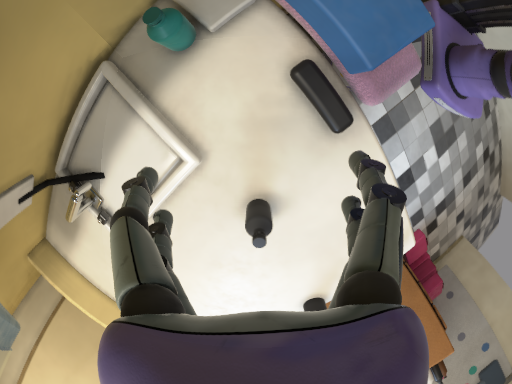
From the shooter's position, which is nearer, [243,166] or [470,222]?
[243,166]

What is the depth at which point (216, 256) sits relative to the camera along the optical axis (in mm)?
561

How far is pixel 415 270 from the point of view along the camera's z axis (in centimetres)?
160.6

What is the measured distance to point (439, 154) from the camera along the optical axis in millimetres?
1259

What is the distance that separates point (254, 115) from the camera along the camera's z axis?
391mm

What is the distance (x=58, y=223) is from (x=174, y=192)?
64.3 centimetres

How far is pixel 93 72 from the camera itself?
12.18 inches

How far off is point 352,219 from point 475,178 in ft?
9.580

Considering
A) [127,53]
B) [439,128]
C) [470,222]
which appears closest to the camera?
[127,53]

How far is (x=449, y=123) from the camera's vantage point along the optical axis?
112.2cm

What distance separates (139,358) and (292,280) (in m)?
0.663

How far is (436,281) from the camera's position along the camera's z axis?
4.473 feet

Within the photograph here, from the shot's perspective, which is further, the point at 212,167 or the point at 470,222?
the point at 470,222

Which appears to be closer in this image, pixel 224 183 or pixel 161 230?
pixel 161 230

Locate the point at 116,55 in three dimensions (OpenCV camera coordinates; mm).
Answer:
(-332, -325, 309)

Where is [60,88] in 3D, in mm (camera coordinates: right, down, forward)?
(-436, -231, 242)

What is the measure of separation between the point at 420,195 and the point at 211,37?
2046 mm

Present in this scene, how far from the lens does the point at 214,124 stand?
39.8 centimetres

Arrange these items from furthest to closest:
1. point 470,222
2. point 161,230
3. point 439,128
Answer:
point 470,222 → point 439,128 → point 161,230

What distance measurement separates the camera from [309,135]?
40.9cm

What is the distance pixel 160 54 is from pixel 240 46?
17.6cm

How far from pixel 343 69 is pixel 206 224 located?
484 mm

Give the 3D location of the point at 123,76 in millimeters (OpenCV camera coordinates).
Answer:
(-299, -261, 324)
